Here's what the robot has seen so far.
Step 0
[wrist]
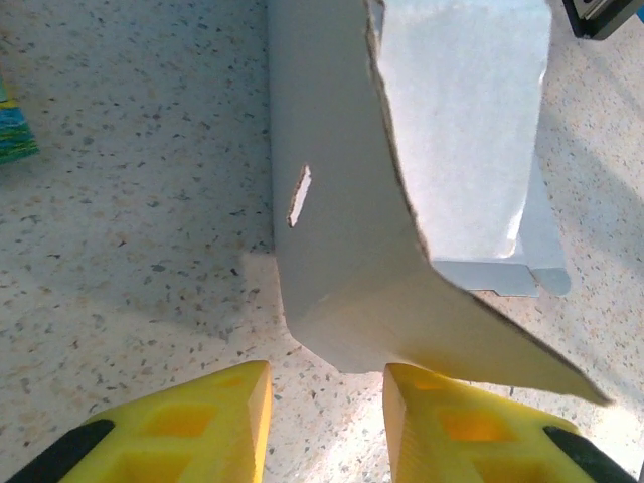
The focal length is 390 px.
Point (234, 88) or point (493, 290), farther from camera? point (493, 290)
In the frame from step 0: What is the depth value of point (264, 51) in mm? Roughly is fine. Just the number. 203
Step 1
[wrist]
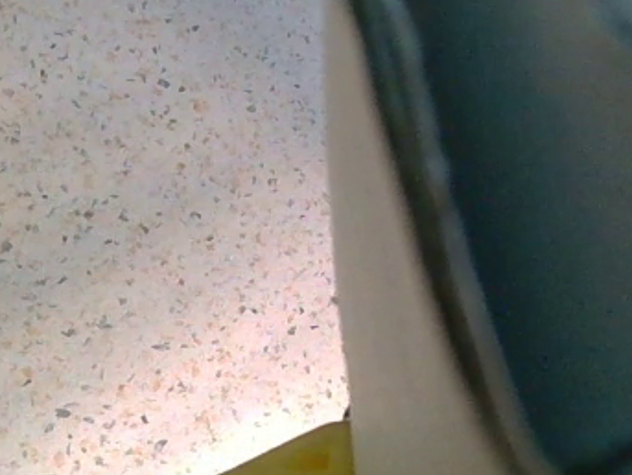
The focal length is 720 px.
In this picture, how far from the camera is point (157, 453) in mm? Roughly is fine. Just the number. 267
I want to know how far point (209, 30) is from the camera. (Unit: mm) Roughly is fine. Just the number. 291
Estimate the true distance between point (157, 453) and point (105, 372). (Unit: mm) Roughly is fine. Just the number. 36
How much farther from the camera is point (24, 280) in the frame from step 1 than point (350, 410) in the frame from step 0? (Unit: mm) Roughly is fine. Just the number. 76
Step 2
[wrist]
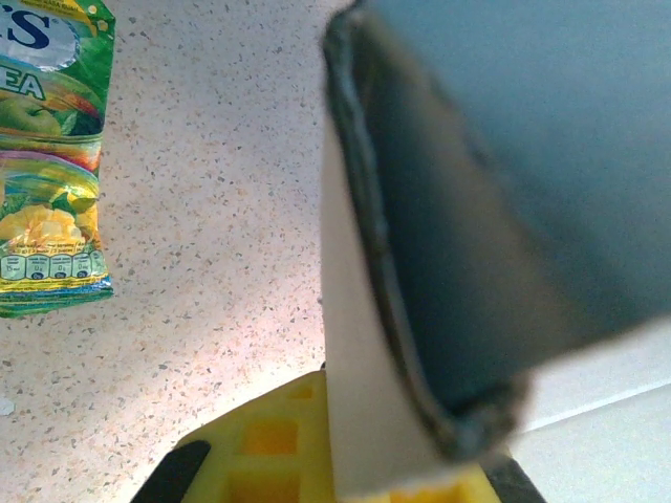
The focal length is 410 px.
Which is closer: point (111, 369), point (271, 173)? point (111, 369)
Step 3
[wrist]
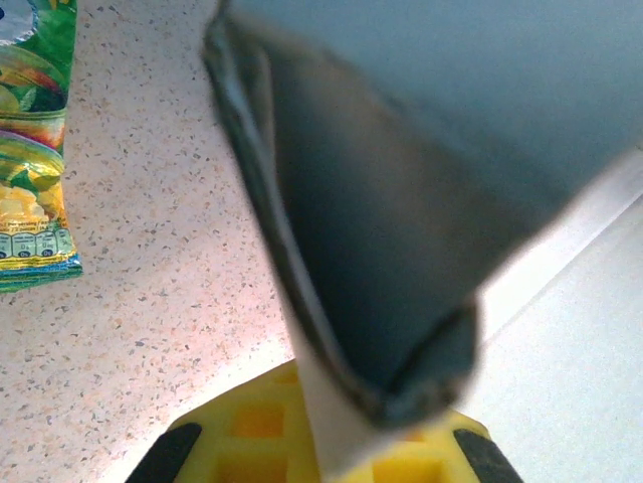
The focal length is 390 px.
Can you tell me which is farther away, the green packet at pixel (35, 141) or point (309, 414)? green packet at pixel (35, 141)
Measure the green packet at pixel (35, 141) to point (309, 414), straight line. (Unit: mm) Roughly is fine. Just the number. 181
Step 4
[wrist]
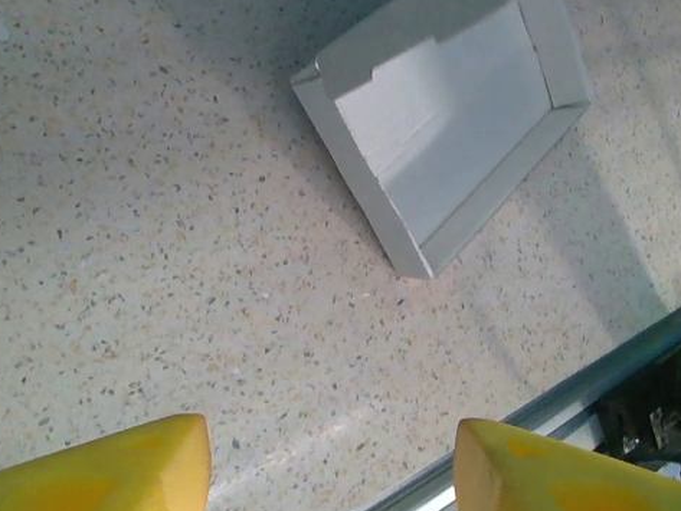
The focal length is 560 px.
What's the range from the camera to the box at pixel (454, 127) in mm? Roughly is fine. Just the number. 373
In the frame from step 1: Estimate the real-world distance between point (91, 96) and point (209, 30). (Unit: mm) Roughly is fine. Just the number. 59
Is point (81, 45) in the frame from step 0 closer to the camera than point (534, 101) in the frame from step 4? yes
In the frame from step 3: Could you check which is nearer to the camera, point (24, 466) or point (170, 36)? point (24, 466)
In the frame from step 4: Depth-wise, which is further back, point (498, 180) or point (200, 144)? point (498, 180)
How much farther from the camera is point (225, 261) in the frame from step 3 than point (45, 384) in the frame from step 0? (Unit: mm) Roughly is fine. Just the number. 145
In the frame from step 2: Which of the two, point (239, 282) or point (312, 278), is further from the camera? point (312, 278)
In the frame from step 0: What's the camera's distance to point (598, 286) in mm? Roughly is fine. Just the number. 263
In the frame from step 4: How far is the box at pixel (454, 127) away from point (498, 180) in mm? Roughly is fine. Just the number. 49
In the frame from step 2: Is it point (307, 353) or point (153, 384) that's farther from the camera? point (307, 353)
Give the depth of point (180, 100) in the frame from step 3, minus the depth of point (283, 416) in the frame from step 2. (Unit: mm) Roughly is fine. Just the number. 184
